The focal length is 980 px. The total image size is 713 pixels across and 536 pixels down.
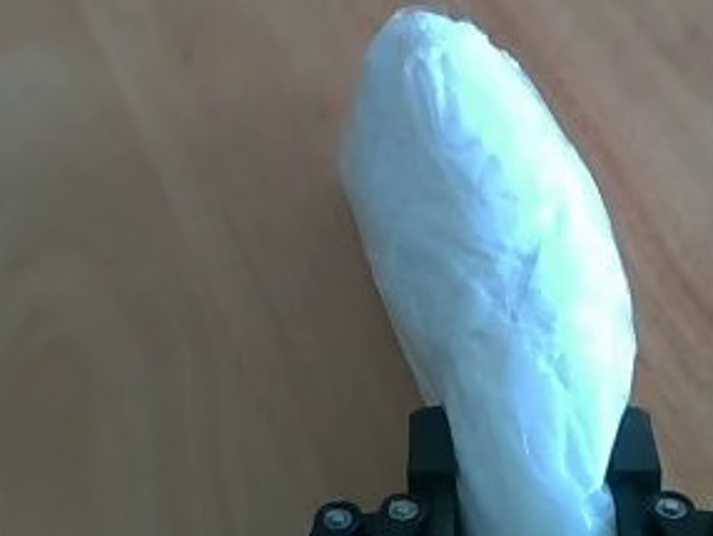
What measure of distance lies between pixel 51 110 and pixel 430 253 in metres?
0.12

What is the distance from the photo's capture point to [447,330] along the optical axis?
164 millimetres

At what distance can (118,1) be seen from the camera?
0.25m

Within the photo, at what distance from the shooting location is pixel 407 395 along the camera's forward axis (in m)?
0.21

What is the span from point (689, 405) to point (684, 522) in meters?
0.07

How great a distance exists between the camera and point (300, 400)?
210 mm

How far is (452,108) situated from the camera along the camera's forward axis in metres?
0.17

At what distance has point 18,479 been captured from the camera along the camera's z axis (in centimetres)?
21.0

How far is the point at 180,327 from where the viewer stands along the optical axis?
0.714ft

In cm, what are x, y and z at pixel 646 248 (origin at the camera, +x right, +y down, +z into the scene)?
(6.5, -0.4, 21.4)

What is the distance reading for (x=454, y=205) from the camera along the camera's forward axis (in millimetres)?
165

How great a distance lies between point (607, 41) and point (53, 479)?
15.7 cm

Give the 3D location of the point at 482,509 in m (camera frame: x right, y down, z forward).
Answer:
(0.020, 0.037, 0.153)

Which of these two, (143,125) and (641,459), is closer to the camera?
(641,459)

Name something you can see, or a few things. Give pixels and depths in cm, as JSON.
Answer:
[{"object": "sandbag", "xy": [494, 290], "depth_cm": 16.0}]

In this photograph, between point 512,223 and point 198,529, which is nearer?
point 512,223

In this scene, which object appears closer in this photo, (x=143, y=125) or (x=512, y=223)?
(x=512, y=223)
